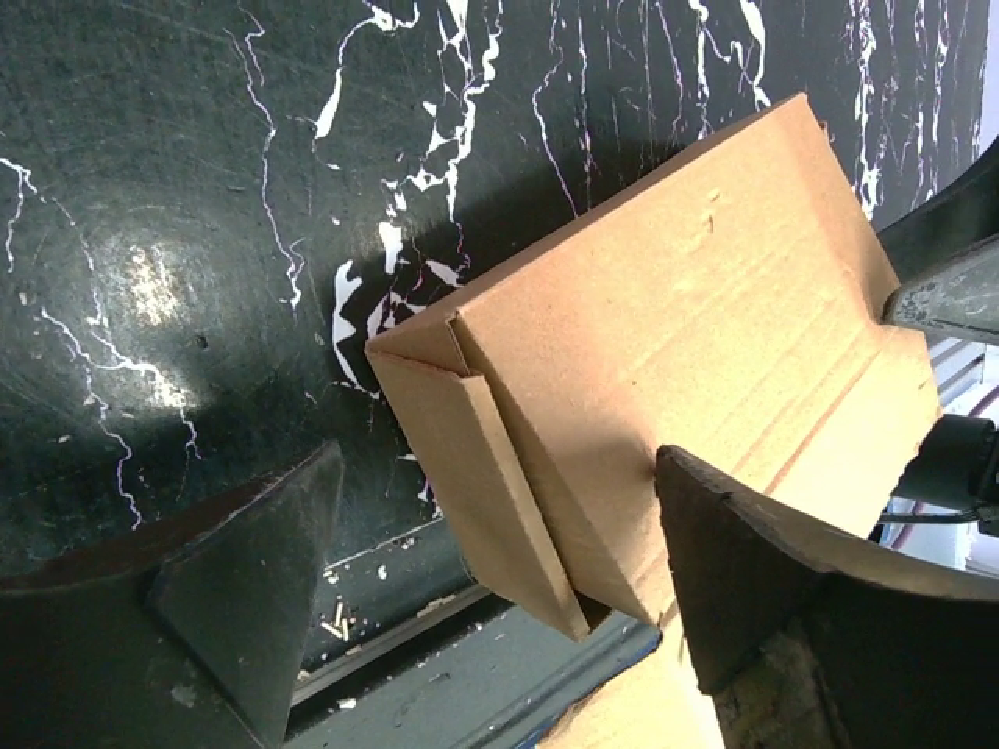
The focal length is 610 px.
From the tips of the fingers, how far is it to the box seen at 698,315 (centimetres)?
That's about 6.9 centimetres.

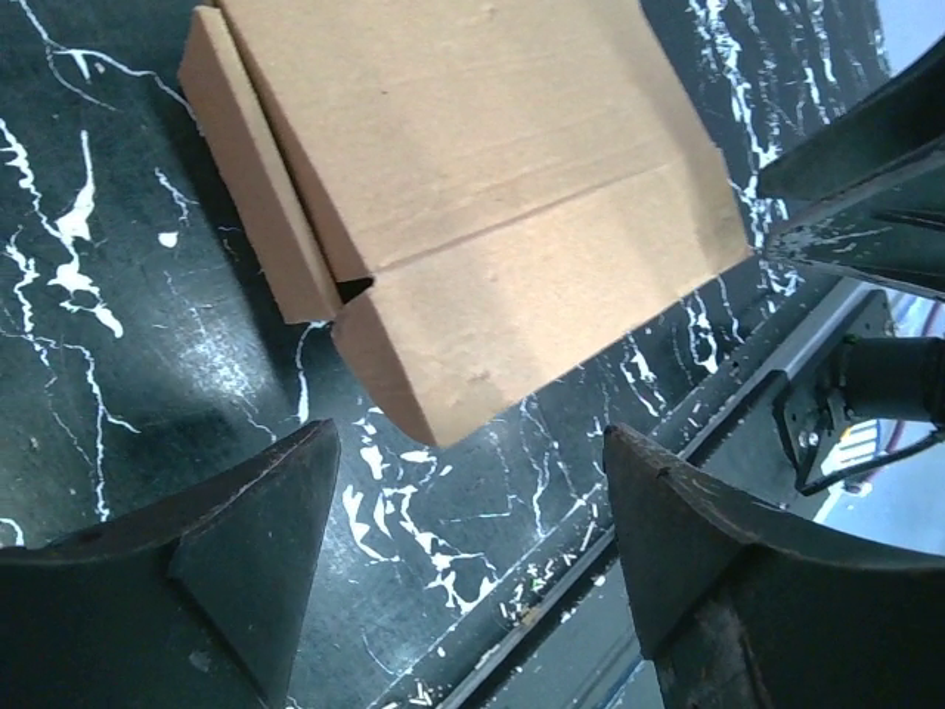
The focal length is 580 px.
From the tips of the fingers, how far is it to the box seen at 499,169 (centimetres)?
That's about 8.9 centimetres.

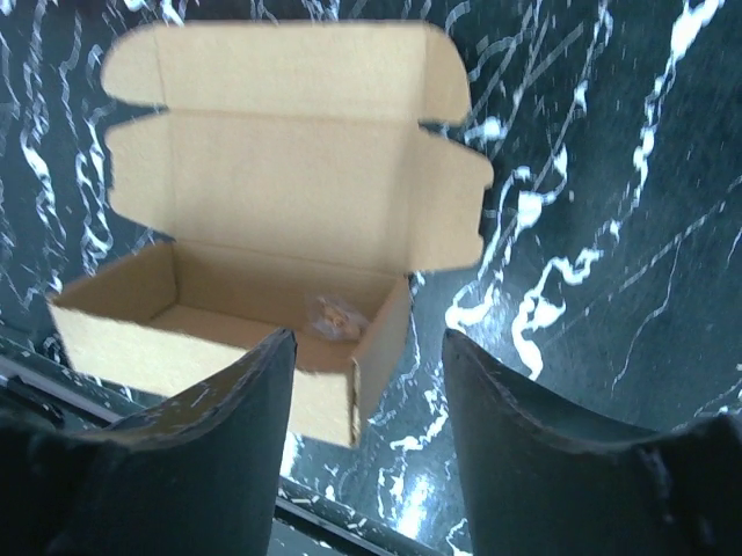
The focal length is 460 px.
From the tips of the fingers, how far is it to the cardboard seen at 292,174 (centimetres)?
That's about 17.3 centimetres.

